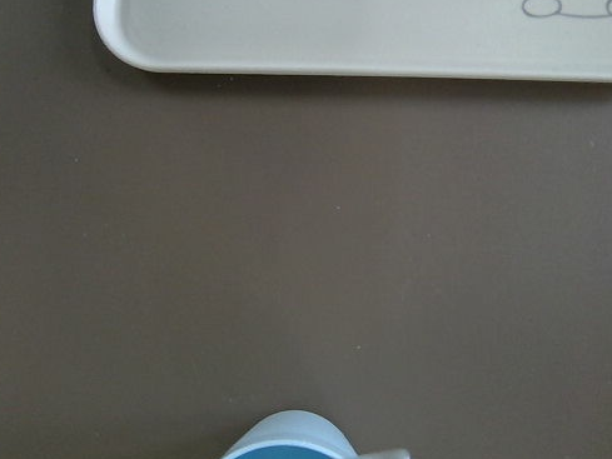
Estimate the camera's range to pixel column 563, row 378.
approx. 0.285 metres
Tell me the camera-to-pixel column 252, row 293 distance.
approx. 0.290 metres
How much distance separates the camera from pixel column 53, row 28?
approx. 0.299 metres
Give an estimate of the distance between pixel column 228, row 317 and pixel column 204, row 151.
approx. 0.085 metres
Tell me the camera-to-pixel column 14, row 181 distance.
approx. 0.296 metres
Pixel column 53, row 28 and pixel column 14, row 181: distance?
approx. 0.085 metres
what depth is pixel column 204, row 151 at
approx. 0.294 metres
